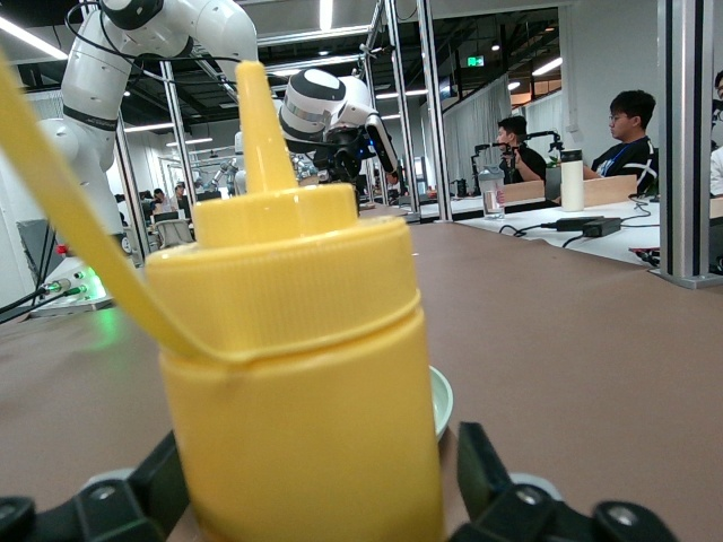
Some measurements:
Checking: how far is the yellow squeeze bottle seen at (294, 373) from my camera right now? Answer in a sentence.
From where the picture was taken, the yellow squeeze bottle seen at (294, 373) is about 3.6 inches away.
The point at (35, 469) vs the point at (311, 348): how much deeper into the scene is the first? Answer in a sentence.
With the point at (311, 348) set to zero depth, the point at (35, 469) sits at 9.3 inches.
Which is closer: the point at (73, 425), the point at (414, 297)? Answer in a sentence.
Looking at the point at (73, 425) and the point at (414, 297), the camera sits closer to the point at (414, 297).
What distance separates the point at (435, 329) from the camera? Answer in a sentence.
The depth at the point at (435, 329) is 20.4 inches.
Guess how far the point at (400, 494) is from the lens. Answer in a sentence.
Looking through the camera, the point at (400, 494) is about 4.2 inches away.
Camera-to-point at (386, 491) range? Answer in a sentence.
Relative to the camera, the point at (386, 491) sits at a depth of 4.1 inches.
